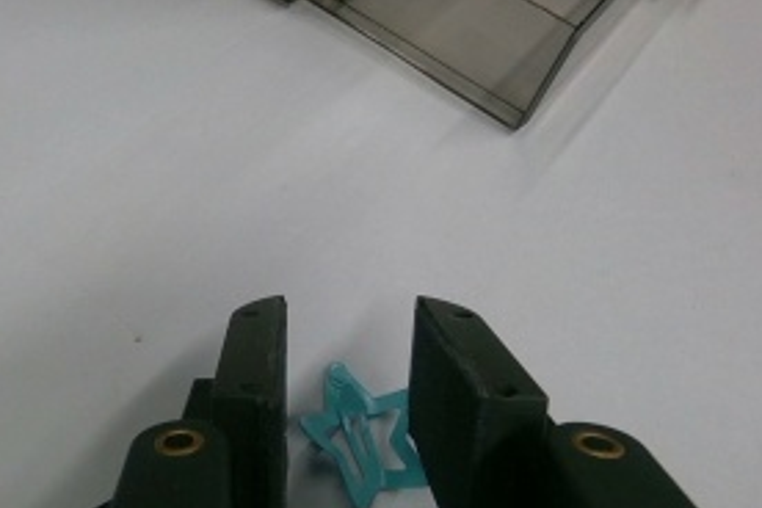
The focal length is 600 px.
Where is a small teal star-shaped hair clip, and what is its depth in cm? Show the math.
Pixel: (349, 412)
Endpoints: (327, 371), (406, 488)
Span in pixels = sqrt((406 - 327)**2 + (488 - 371)**2) = 141 px
Physical span ~ 2.7 cm
Depth = focal length * physical span / span in pixels = 600 * 2.7 / 141 = 11.5 cm
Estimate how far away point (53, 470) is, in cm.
11.0
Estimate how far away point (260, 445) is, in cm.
7.2
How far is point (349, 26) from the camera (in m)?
0.178
